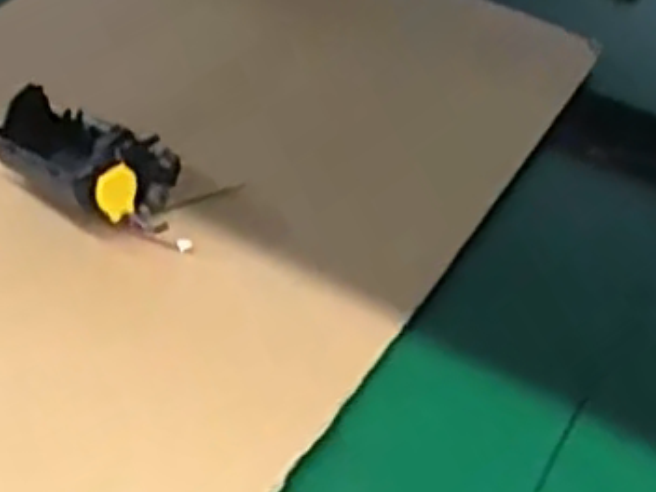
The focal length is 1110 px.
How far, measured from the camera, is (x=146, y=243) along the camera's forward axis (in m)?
0.499

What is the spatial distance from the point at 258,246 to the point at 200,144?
73mm

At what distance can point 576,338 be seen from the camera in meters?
0.505

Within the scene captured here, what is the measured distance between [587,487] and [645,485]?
0.022m

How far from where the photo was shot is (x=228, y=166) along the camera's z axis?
0.532 metres

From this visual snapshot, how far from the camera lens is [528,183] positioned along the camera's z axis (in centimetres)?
53.9

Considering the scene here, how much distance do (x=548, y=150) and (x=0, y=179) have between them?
263 millimetres

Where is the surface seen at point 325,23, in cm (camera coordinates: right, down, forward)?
(-0.1, -11.4, 56.3)

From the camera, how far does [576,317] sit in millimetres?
509

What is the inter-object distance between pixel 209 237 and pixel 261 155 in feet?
0.178

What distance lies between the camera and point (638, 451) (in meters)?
0.441

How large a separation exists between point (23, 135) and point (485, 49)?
0.761 feet

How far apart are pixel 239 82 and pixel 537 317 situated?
19.3 cm

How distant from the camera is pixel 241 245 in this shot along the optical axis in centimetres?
50.1

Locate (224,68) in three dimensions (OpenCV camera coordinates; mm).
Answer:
(-54, -93, 581)

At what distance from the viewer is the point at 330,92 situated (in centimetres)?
54.1

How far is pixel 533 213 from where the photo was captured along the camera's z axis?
0.527m

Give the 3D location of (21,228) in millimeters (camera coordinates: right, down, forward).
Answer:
(-134, -8, 499)
